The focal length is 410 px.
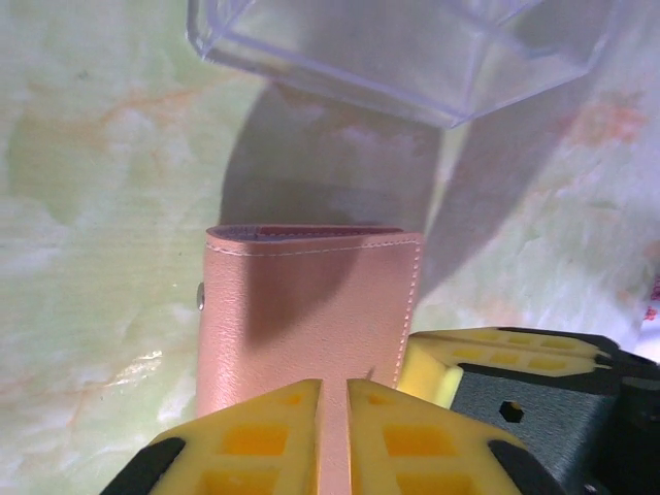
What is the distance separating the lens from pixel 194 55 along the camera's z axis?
0.297 ft

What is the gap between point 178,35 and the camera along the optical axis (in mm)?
87

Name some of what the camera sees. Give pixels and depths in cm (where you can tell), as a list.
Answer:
- card holder [309, 299]: 10.2 cm
- clear plastic tray [413, 53]

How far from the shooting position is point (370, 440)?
2.51 inches

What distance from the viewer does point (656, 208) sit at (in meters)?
0.433

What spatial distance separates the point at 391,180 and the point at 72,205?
3.84 inches

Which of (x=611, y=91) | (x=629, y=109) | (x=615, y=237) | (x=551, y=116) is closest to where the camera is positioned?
(x=551, y=116)

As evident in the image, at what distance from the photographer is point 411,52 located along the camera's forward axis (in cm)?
13.3

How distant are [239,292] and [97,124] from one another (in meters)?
0.045

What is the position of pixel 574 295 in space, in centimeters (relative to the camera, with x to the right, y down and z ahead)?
(19.2, 3.8, 31.5)

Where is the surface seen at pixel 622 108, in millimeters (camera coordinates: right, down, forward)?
(208, -99, 286)

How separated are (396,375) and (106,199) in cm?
10.5

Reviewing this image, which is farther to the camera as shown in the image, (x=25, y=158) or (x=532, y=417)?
(x=532, y=417)

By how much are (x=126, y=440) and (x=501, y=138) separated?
185 millimetres

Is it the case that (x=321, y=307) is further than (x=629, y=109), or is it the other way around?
(x=629, y=109)

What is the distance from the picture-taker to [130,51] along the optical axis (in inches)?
3.24

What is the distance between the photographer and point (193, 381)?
110 mm

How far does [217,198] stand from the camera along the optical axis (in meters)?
0.102
